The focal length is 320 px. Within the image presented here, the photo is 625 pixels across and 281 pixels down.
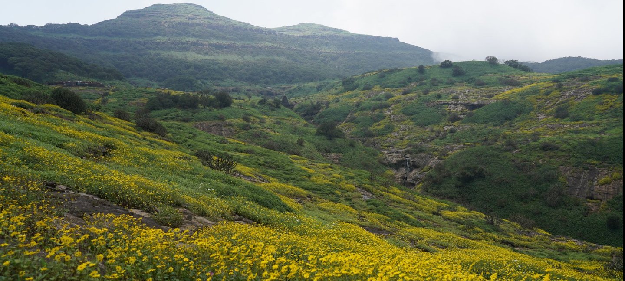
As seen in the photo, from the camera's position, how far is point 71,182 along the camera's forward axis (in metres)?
11.0

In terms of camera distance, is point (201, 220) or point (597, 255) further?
point (597, 255)

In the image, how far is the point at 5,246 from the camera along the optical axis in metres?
5.09

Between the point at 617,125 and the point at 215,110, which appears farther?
the point at 215,110

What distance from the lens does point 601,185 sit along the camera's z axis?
39.7 metres

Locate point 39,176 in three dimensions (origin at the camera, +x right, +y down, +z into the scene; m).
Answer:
(-8.88, 1.16, 10.29)

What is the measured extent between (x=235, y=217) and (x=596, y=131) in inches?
2490

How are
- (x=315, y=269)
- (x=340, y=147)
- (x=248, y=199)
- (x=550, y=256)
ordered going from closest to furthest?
(x=315, y=269) < (x=248, y=199) < (x=550, y=256) < (x=340, y=147)

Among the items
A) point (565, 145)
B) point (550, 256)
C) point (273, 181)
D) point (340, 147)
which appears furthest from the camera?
point (340, 147)

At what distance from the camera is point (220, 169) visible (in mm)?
25922

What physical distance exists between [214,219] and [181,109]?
2427 inches

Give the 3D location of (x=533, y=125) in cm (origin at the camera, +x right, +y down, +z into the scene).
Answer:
(4576, -319, 6550)

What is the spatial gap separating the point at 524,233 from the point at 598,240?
29.2ft

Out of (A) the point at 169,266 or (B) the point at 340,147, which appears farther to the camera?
(B) the point at 340,147

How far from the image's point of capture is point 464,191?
48125mm

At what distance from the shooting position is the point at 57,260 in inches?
181

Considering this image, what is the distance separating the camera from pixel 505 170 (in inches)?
1924

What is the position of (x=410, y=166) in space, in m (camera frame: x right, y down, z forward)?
(19.57, 5.14, 63.00)

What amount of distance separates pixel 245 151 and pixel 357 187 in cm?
1630

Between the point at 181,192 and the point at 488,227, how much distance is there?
1159 inches

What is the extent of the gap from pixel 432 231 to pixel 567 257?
1022 centimetres

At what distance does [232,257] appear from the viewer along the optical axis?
610 centimetres

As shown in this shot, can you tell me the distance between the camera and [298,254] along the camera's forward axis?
8711 mm
